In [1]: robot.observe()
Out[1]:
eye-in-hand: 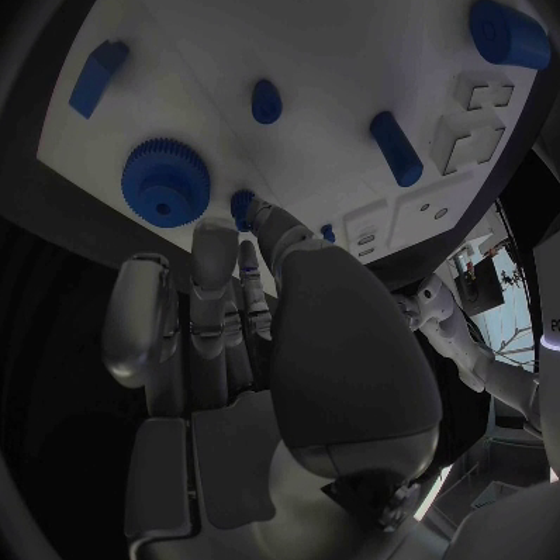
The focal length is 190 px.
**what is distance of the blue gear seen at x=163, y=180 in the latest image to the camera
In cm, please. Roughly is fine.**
9 centimetres

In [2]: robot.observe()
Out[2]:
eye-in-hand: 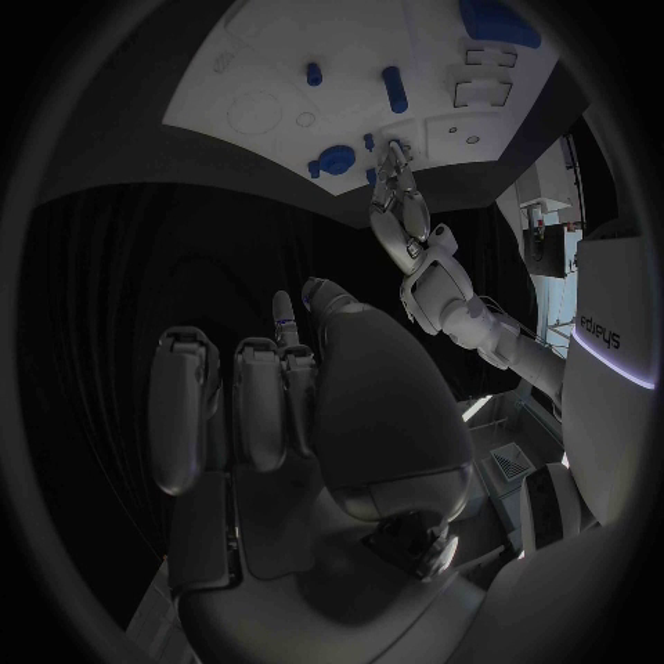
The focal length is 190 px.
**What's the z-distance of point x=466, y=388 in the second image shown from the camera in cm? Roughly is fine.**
111 centimetres

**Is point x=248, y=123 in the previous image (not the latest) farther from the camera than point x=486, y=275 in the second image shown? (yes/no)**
no

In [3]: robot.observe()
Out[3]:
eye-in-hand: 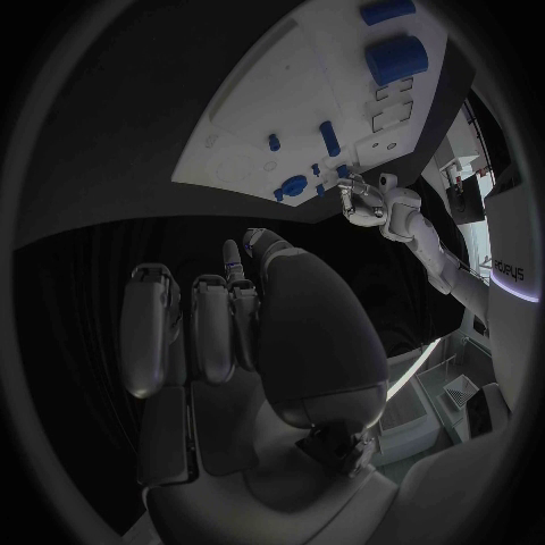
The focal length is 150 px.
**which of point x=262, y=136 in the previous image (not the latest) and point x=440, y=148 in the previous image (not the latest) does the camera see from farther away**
point x=440, y=148 in the previous image (not the latest)

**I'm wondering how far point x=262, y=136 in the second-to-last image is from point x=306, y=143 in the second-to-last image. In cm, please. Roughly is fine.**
7 centimetres

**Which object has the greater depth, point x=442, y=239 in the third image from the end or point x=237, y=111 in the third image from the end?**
point x=442, y=239 in the third image from the end

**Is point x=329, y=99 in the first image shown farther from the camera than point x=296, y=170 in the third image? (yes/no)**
no

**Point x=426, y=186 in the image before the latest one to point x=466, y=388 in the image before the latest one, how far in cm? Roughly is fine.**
122 centimetres

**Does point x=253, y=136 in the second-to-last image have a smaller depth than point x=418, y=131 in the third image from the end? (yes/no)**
no

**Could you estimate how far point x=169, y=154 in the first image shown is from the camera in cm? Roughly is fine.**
9 centimetres

